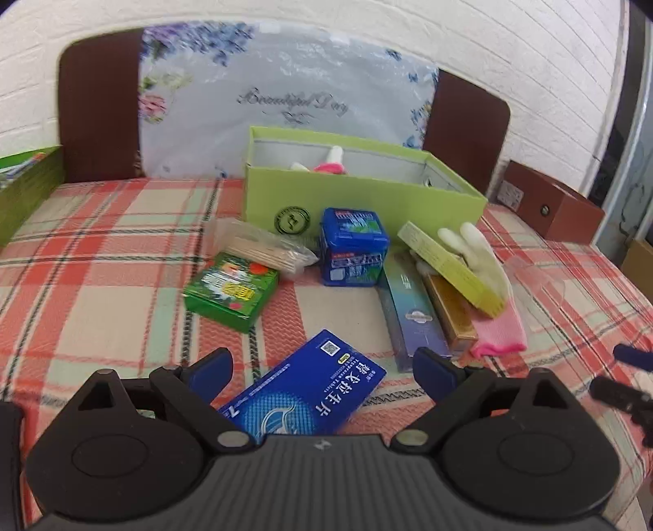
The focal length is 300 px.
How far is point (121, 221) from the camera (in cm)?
29.8
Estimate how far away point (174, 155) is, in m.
0.408
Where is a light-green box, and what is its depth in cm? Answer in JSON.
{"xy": [400, 183], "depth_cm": 28.0}
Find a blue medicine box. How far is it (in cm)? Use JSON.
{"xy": [354, 242], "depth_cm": 25.0}
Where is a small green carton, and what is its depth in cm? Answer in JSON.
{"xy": [232, 290], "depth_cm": 22.6}
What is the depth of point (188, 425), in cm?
6.4
